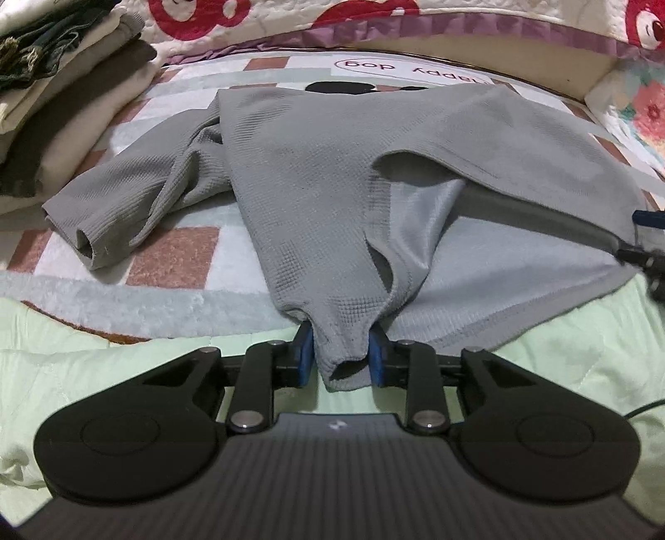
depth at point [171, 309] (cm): 19
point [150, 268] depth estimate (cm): 20
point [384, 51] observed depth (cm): 49
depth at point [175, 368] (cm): 8
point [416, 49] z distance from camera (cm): 48
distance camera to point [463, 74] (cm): 46
